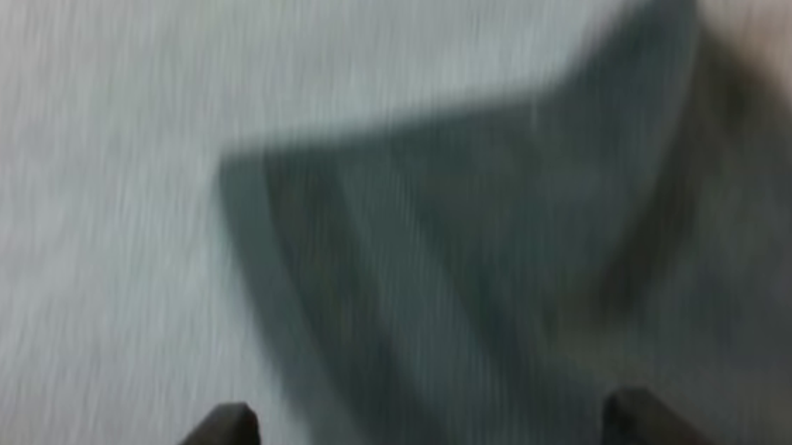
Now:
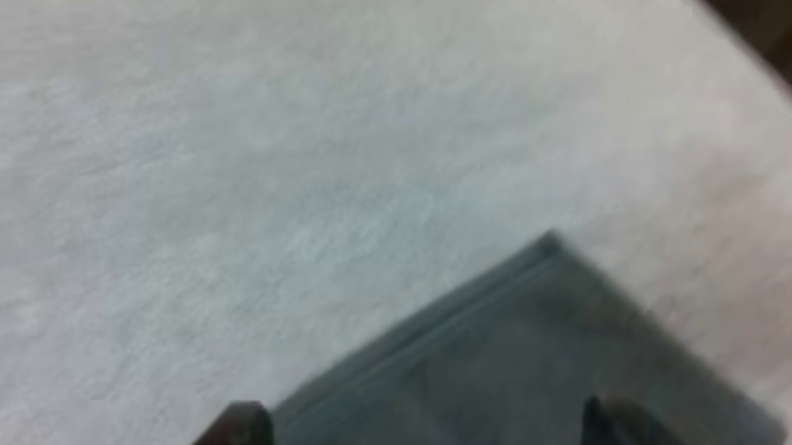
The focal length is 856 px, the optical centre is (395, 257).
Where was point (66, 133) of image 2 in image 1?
[196, 0]
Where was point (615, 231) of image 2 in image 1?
[788, 17]
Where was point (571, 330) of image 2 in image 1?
[742, 138]
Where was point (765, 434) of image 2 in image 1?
out of view
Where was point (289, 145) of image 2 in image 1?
out of view
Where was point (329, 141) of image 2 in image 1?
out of view
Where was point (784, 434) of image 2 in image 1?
out of view
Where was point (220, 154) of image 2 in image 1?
out of view
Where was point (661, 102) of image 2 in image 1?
out of view
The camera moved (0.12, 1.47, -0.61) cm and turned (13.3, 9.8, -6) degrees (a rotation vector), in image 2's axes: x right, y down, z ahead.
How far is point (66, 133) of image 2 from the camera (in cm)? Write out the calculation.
Match in image 1: (196, 0)
Lens distortion: small
Corrected for the turn = (196, 0) rotated by (-13.3, -9.8, 6) degrees = (65, 171)
Parallax in y = 171 − 133 = 38 px
Pixels from centre = 171 − 257 = -86 px
Depth = (focal length × move down − pixels from centre × move ahead) ÷ parallax = (856 × 1.47 − (-86) × (-0.61)) ÷ 38 = (1258.32 − 52.46) ÷ 38 = 1205.86 ÷ 38 = 31.7 cm
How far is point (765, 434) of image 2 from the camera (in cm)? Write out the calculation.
Match in image 1: out of view, so can't triangulate
Estimated depth ≈ 36.0 cm
